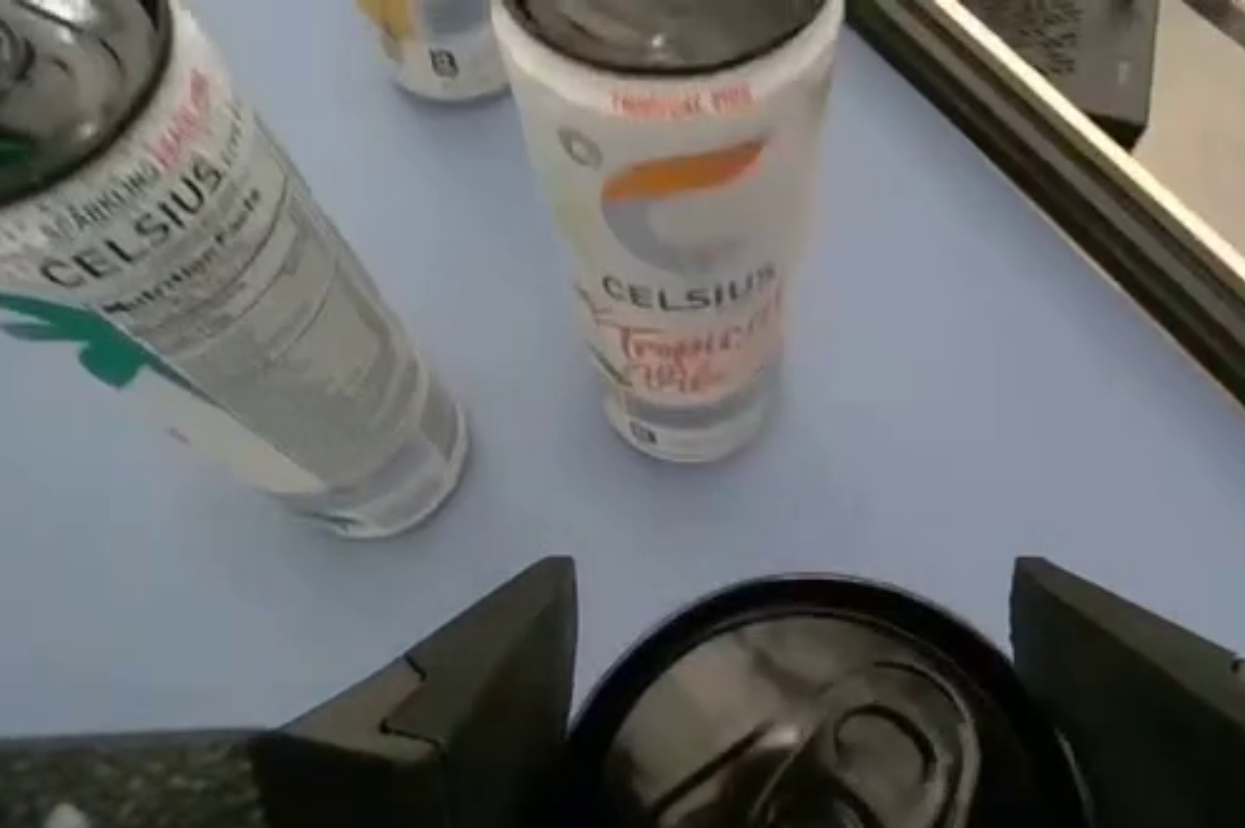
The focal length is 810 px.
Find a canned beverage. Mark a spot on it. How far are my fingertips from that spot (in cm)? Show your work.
Where the fingertips would meet: pixel (801, 593), depth: about 10.9 cm
Canned beverage: pixel (119, 222), depth: about 11.3 cm
Ahead = object depth - fingertip depth = 11.3 - 10.9 = 0.4 cm
Right of the fingertips: about -9.6 cm
Down from the fingertips: about -5.1 cm
Distance = sqrt(ahead^2 + right^2 + down^2) = sqrt(0.4^2 + (-9.6)^2 + (-5.1)^2) = 10.9 cm
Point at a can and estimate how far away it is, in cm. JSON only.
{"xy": [438, 38], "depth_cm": 27.5}
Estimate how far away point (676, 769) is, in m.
0.081
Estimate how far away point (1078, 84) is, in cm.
66.3
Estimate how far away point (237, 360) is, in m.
0.146
